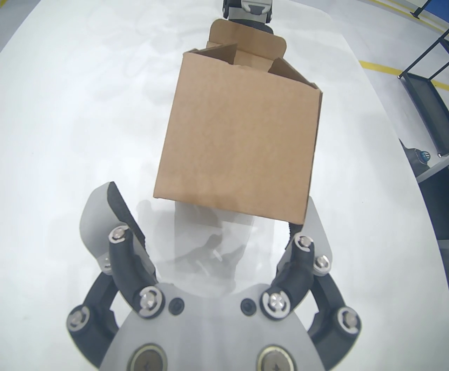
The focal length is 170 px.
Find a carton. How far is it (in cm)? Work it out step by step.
Pixel: (239, 146)
Opposite edges: (172, 105), (316, 132)
Apparent size = sqrt((316 - 172)^2 + (132 - 105)^2) = 147 px
Actual size: about 7.6 cm
Depth = focal length * actual size / apparent size = 170 * 7.6 / 147 = 8.8 cm
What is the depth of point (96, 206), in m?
0.081
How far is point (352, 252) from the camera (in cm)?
17.0
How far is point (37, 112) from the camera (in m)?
0.169
